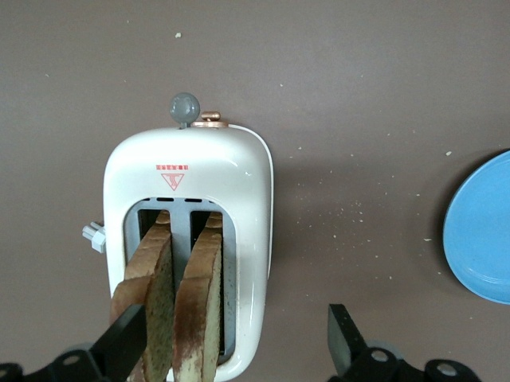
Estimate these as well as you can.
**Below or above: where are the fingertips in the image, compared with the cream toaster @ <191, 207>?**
below

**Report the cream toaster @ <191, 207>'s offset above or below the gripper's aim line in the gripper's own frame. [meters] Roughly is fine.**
up 0.05 m

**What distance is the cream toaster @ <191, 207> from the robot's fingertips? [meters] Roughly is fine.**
0.10 m

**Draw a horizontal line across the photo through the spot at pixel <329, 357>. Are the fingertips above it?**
yes

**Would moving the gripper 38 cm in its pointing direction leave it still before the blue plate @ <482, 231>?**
no

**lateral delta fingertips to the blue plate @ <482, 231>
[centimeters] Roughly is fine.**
right 29 cm

